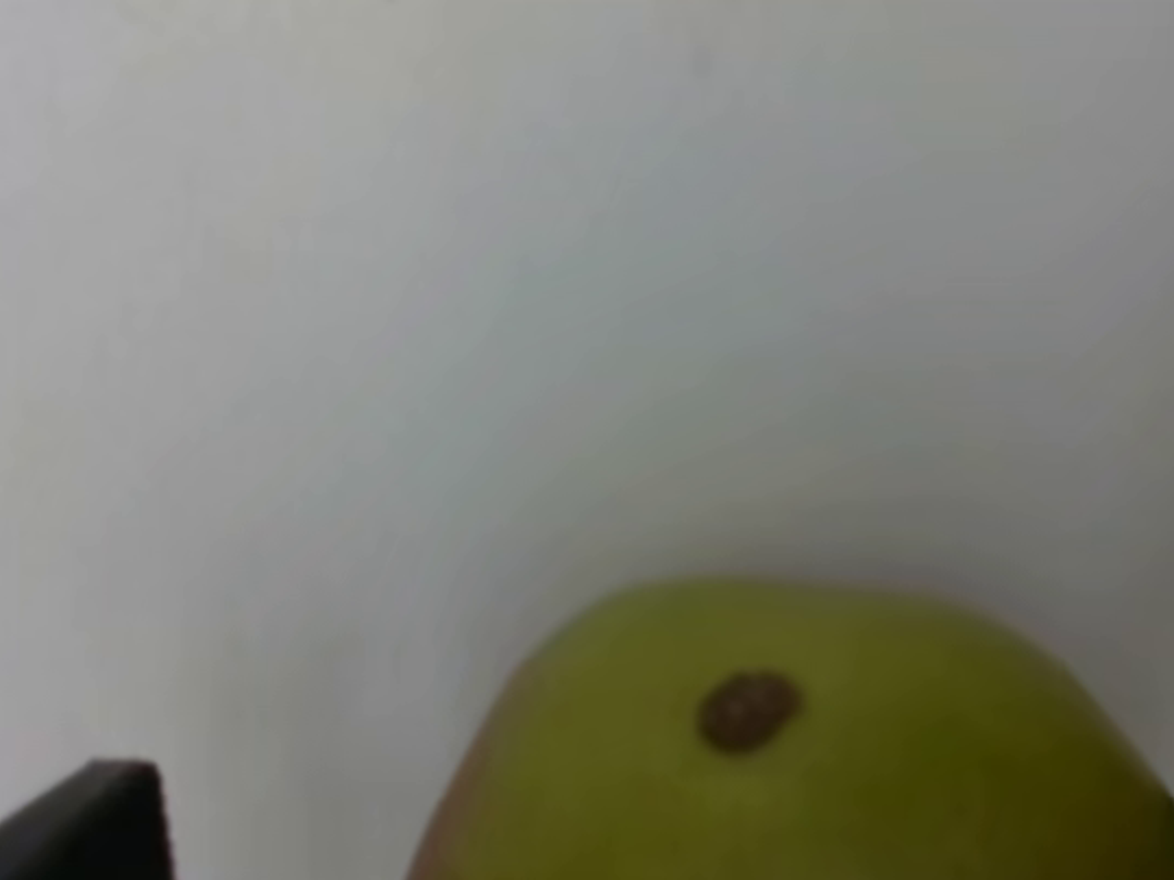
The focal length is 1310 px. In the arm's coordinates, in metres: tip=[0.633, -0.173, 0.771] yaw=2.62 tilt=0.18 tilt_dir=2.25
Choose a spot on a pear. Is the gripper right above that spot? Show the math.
Pear: pixel (796, 813)
Spot straight below the gripper: (635, 648)
Error right in the image: about 0.003 m
Error up in the image: about 0.018 m (as if seen from straight overhead; perspective puts the point's pixel below the landing spot)
Image right, in the arm's axes = (cos(yaw), sin(yaw)) = (cos(2.62), sin(2.62)) = (-0.867, 0.498)
Image up, in the arm's axes = (-sin(yaw), cos(yaw)) = (-0.498, -0.867)
Move = error right * image right + error up * image up = 0.003 * (-0.867, 0.498) + 0.018 * (-0.498, -0.867) = (-0.012, -0.014) m
New position = tip + move = (0.633, -0.173) + (-0.012, -0.014) = (0.621, -0.187) m
Length of the move = sqrt((-0.012)^2 + (-0.014)^2) = 0.018 m
Lined up (within 0.02 m)? 0.018 < 0.02, so yes
